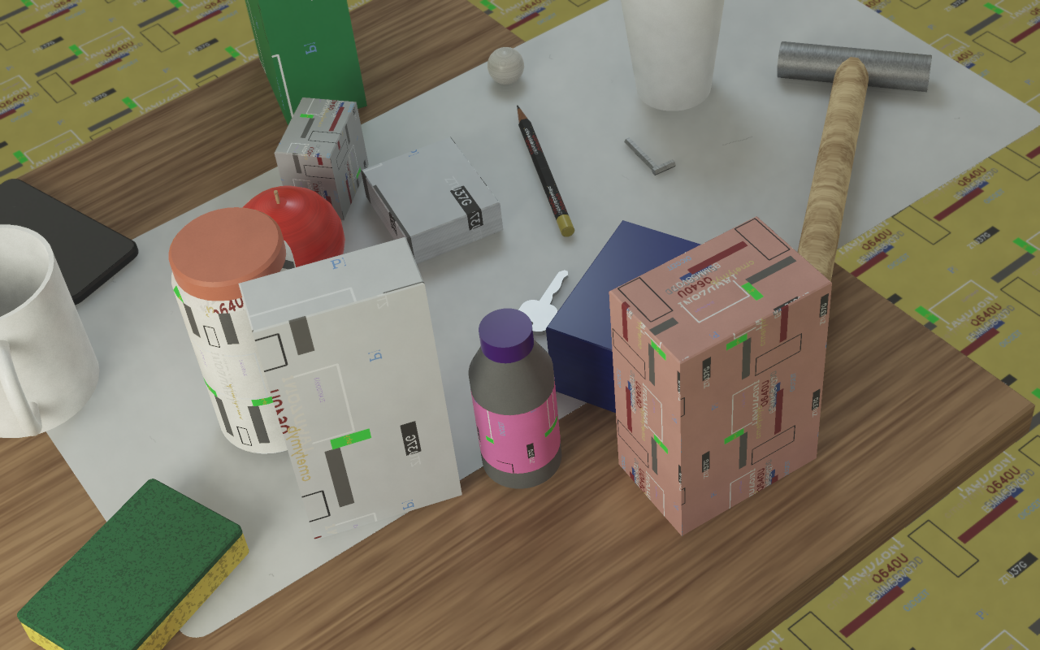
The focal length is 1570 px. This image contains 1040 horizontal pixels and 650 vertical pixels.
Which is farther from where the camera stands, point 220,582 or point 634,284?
point 220,582

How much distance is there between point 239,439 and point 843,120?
1.564 ft

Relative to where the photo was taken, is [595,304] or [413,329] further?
[595,304]

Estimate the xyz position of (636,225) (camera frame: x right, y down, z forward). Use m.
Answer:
(0.074, -0.064, 1.004)

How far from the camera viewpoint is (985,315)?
2.240 metres

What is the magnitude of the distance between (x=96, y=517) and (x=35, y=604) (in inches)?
3.28

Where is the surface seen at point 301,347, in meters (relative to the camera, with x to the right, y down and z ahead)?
(-0.113, 0.012, 0.813)

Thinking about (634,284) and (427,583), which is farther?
(427,583)

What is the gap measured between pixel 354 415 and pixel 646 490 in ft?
0.600

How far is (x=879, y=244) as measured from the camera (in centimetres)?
235.6

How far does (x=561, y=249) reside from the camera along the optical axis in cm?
107.8

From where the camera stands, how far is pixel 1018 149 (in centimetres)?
247.4

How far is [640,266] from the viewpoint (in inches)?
38.51

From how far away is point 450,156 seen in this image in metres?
1.114

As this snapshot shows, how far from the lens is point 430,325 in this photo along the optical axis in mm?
832

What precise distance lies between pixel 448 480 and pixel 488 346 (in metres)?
0.102

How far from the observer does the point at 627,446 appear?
36.19 inches
